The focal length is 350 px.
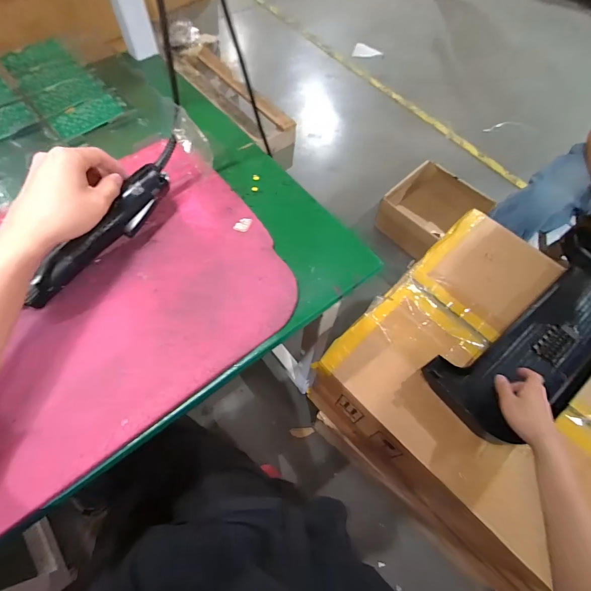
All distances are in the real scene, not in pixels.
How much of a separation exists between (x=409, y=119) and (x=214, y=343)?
1752 millimetres

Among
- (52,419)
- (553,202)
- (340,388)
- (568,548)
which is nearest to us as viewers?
(52,419)

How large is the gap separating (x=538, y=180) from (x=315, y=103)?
1557 mm

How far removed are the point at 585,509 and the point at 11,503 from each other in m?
0.583

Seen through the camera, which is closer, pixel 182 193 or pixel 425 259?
pixel 182 193

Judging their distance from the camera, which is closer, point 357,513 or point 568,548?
point 568,548

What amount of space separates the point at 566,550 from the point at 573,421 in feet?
0.831

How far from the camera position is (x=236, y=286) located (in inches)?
15.31

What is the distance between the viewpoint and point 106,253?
0.407 metres

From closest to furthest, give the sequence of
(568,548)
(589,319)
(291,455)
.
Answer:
1. (568,548)
2. (589,319)
3. (291,455)

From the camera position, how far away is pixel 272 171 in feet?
1.596

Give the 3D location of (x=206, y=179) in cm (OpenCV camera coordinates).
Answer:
(-11.6, -15.1, 45.5)

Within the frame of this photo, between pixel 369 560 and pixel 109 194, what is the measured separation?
1.053 m

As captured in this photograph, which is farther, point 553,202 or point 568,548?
point 553,202

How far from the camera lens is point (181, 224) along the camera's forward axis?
42.7 cm

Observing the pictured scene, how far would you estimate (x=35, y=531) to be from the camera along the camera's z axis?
839 mm

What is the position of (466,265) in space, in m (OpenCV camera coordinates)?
(0.368, -0.064, 0.746)

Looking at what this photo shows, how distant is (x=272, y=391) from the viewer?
110.7cm

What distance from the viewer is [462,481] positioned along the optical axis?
532 millimetres

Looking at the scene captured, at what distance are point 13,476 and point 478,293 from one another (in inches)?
30.32

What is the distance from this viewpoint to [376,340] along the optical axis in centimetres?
63.3

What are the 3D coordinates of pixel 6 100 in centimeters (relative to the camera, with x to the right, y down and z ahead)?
(-43.0, -29.0, 51.7)

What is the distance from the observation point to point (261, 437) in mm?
1094
